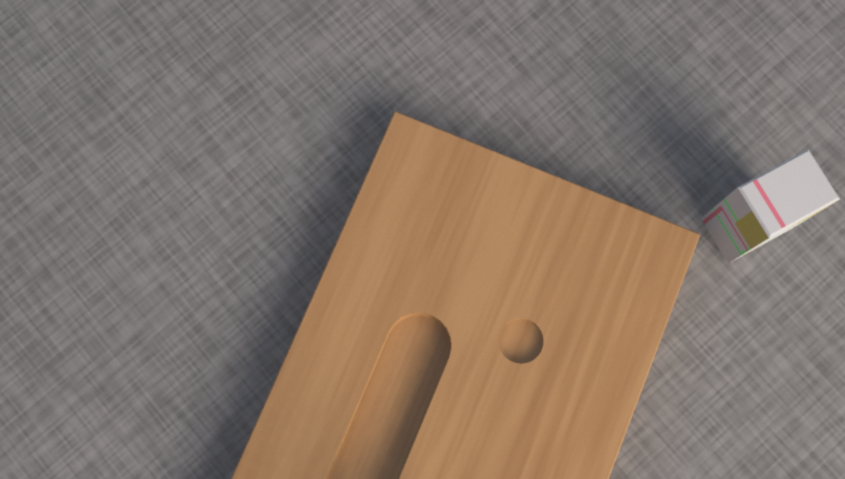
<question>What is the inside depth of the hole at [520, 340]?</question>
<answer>0.004 m</answer>
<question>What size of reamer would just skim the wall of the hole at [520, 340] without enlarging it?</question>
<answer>0.017 m</answer>
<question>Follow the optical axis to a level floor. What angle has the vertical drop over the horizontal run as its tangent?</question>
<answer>79°</answer>
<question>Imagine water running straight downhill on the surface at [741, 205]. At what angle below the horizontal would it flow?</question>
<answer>90°</answer>
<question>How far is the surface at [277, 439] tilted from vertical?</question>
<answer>90°</answer>
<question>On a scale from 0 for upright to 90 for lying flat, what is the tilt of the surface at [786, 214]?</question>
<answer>90°</answer>
